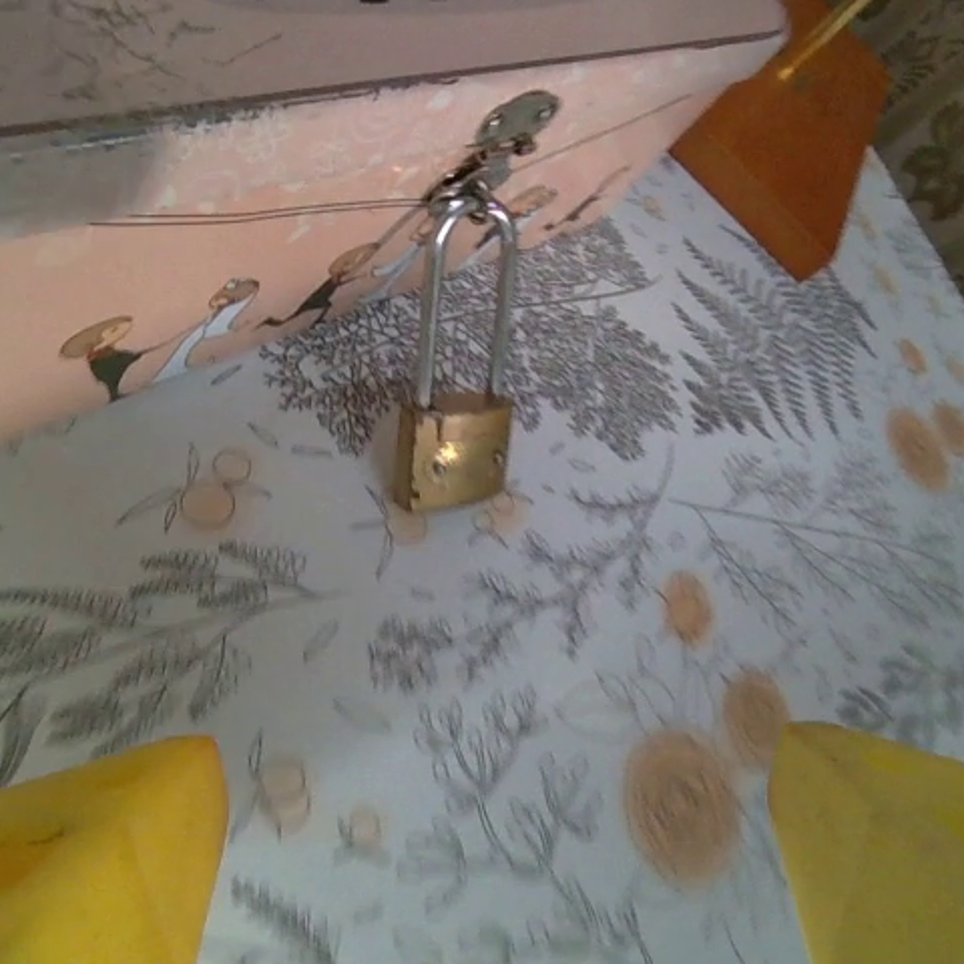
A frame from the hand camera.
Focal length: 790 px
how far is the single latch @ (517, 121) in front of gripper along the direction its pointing 4.0 inches
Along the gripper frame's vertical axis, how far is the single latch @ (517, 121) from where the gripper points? up: 2.7 inches
